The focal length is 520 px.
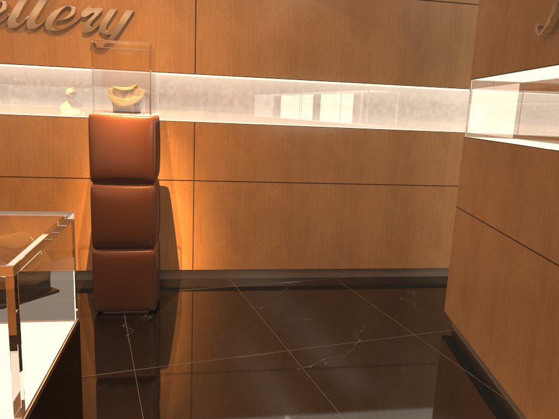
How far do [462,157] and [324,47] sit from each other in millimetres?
1607

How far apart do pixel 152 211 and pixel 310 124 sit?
1694 mm

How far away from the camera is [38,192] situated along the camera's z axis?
4417 millimetres

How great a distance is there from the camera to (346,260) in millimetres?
5000

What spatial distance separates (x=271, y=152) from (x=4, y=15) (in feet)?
7.91

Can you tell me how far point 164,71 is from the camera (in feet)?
14.4

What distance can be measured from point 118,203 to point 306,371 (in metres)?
1.78

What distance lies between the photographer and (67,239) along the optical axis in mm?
1611

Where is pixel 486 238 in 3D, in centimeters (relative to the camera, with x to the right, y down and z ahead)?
(130, 18, 326)

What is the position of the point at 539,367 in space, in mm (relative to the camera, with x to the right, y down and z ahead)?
(1262, 768, 2509)

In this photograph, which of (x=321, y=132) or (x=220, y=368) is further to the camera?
(x=321, y=132)

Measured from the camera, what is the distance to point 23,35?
13.7 ft

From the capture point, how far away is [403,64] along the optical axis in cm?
472

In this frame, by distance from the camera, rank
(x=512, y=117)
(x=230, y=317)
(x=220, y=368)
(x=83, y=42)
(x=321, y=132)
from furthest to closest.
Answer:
(x=321, y=132)
(x=83, y=42)
(x=230, y=317)
(x=220, y=368)
(x=512, y=117)

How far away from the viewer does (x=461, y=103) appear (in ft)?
16.0

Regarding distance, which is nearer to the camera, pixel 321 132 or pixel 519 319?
pixel 519 319

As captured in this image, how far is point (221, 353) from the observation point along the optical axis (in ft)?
11.1

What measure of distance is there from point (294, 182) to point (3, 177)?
2494 millimetres

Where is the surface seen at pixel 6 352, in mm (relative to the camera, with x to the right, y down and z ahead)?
(-610, 320, 1152)

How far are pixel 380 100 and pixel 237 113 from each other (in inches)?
51.9

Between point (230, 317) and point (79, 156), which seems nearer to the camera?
point (230, 317)

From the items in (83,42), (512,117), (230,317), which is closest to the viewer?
(512,117)

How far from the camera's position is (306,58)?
4.57 m
